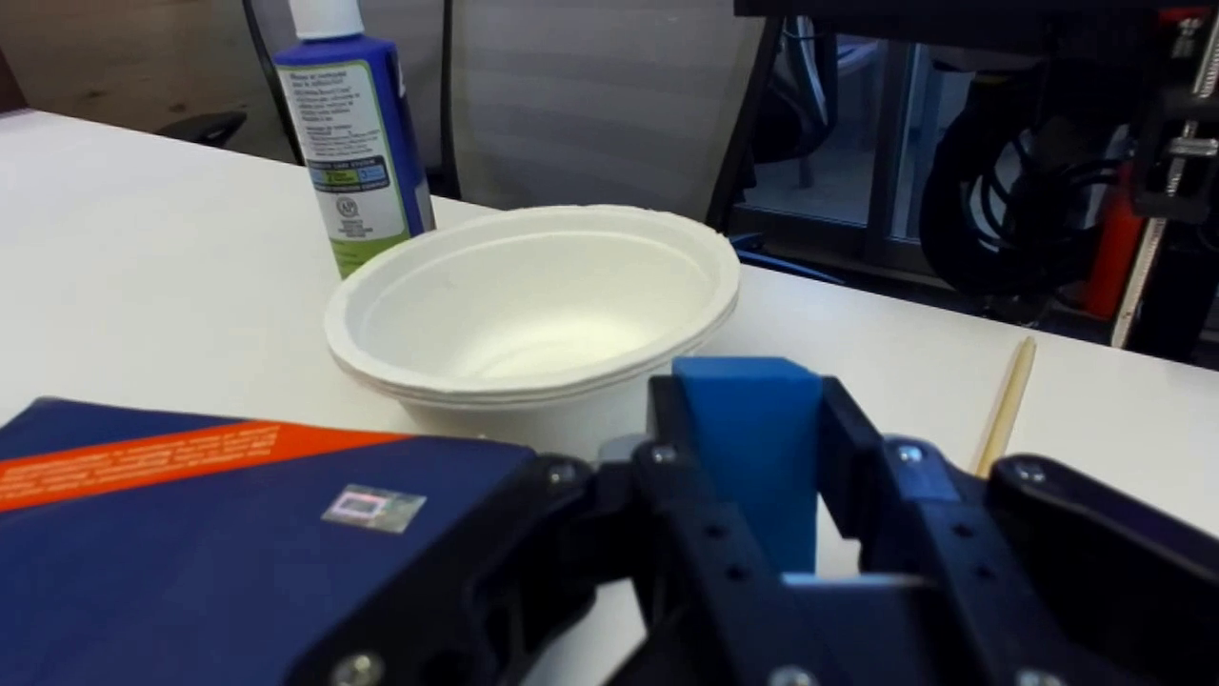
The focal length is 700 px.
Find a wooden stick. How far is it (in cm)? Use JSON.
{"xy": [1009, 406], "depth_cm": 27.8}
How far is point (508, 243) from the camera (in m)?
0.320
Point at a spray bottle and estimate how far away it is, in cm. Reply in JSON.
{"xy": [357, 163], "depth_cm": 30.5}
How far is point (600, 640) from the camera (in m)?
0.204
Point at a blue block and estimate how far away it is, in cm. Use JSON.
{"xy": [754, 458], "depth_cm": 16.5}
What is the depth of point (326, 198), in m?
0.316
